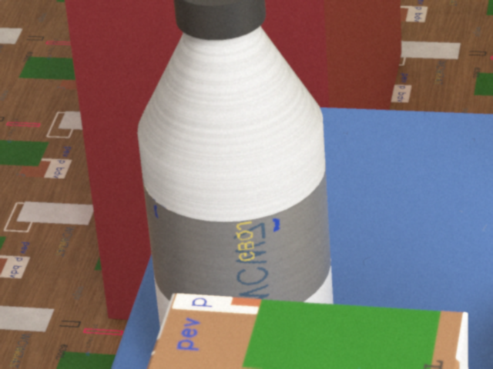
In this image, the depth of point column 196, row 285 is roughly 0.7 m.
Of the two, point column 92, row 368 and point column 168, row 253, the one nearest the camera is point column 168, row 253.
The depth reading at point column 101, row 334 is 2.1 m.
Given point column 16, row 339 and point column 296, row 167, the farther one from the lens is point column 16, row 339.
